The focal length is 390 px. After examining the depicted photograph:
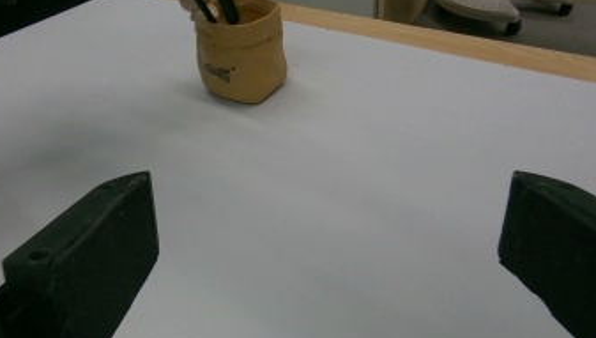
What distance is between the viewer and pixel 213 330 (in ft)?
0.67

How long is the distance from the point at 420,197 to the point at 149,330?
0.605 feet

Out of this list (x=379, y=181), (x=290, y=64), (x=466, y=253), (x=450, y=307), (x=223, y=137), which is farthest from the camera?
(x=290, y=64)

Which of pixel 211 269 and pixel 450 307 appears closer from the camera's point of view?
pixel 450 307

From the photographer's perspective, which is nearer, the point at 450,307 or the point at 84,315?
the point at 84,315

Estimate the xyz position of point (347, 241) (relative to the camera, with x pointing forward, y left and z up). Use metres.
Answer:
(0.240, -0.031, -0.045)

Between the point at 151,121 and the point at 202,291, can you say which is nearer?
the point at 202,291

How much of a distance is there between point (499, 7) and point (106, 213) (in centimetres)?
197.4

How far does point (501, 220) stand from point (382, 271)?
8.6 centimetres

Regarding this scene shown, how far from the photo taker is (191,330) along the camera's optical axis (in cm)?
20.5

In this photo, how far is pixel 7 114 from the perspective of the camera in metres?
0.38

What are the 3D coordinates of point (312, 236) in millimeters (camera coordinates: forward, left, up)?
(245, -9, -42)

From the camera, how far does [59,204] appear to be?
10.99 inches

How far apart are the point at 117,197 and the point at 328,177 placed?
21.3 centimetres

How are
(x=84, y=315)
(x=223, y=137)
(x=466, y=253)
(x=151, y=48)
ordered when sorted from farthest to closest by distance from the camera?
(x=151, y=48)
(x=223, y=137)
(x=466, y=253)
(x=84, y=315)

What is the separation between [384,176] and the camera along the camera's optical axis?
0.28m

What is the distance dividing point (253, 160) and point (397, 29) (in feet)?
1.02

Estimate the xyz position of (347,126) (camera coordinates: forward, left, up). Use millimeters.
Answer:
(323, -42, 36)

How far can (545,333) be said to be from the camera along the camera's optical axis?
19.2 centimetres

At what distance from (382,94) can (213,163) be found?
0.17 meters

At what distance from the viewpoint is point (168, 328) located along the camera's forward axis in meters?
0.21

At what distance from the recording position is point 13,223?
0.27 meters

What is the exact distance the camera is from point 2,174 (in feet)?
1.01
